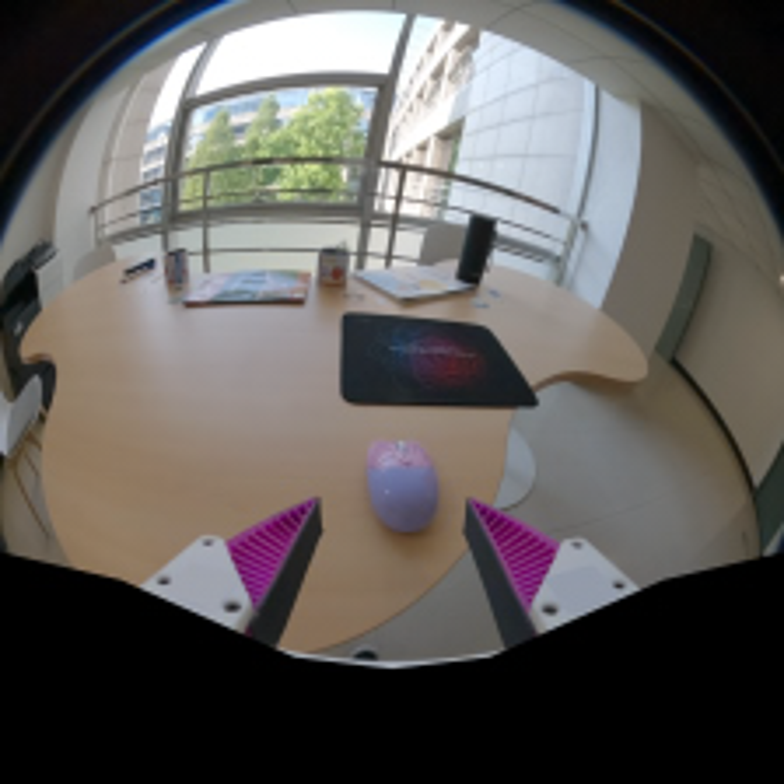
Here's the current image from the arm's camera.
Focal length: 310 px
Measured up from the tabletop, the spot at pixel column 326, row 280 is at 23 millimetres.
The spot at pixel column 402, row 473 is 33 millimetres above the tabletop.
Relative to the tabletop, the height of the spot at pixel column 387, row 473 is 29 millimetres.
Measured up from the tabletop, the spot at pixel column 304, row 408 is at 0 millimetres.
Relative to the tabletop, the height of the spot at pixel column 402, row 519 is 21 millimetres.
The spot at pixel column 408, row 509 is 27 millimetres above the tabletop.
